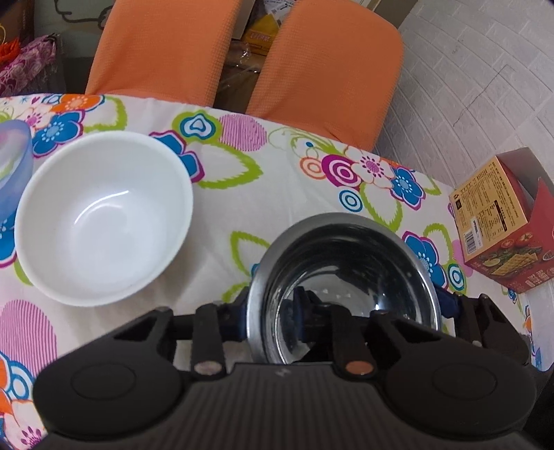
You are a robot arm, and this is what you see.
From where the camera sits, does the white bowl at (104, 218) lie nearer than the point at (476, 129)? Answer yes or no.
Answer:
yes
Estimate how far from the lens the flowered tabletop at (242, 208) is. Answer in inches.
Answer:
The camera is 7.9 in from the flowered tabletop at (242, 208).
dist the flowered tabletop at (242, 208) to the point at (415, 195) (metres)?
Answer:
That's roughly 0.230 m.
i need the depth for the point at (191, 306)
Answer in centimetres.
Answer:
It's roughly 15.1 cm from the lens.
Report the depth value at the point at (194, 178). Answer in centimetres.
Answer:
Roughly 19.8 cm.
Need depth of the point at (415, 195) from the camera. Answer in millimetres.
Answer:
About 306 mm from the camera.
